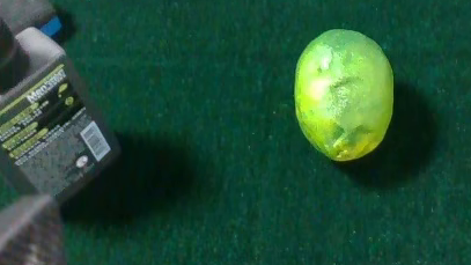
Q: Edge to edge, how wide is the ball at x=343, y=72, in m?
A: 0.058 m
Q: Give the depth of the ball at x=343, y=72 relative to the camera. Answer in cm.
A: 39.8 cm
